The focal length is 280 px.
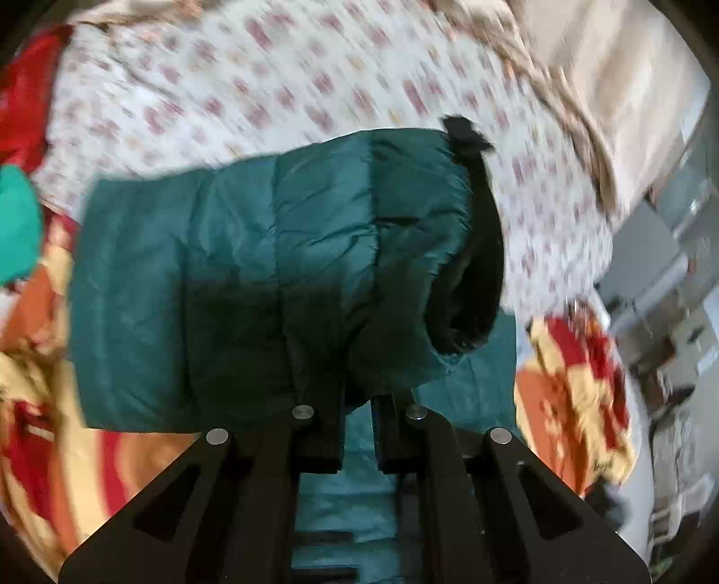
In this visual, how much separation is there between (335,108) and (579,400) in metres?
0.766

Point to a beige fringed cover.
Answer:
[598, 86]

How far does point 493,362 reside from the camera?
12.68 inches

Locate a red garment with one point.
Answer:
(23, 108)

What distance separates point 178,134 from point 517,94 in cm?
57.9

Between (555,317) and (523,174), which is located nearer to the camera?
(523,174)

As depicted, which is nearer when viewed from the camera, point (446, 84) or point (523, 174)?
point (446, 84)

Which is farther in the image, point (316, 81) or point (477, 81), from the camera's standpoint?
point (477, 81)

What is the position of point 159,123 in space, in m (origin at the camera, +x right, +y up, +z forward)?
(-0.293, 0.255, 0.274)

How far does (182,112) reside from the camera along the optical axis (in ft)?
0.938

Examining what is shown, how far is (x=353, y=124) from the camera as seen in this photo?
34.4 centimetres

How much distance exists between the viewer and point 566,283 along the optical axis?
2.006 feet

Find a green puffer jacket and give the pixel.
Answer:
(234,279)

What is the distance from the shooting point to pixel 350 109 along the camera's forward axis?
33.2 centimetres

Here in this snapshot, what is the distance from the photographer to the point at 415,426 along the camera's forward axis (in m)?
0.073

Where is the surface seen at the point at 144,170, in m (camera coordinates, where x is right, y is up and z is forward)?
(-0.304, 0.179, 0.282)

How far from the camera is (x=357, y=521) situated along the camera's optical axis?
19.8 centimetres

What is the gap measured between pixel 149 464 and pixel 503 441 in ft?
0.960

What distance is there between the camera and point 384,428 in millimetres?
77

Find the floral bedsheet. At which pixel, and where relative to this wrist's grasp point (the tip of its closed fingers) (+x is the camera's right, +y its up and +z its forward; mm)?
[270, 90], offset (-121, 323, 169)

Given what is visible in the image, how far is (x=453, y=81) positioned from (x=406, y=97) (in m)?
0.095
